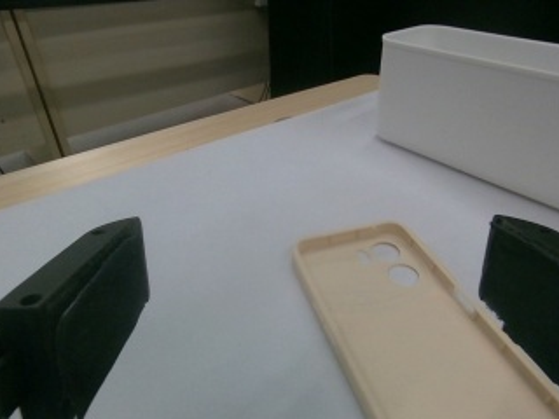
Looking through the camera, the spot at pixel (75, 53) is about 122 cm away.
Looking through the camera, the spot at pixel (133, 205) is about 28 cm away.
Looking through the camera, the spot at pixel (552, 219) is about 28 cm away.
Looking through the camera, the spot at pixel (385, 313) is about 20 cm away.
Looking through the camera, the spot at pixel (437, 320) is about 20 cm away.
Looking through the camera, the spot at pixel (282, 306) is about 21 cm away.
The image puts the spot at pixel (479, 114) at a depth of 29 cm.
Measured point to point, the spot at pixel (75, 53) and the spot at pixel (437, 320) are 139 cm apart.
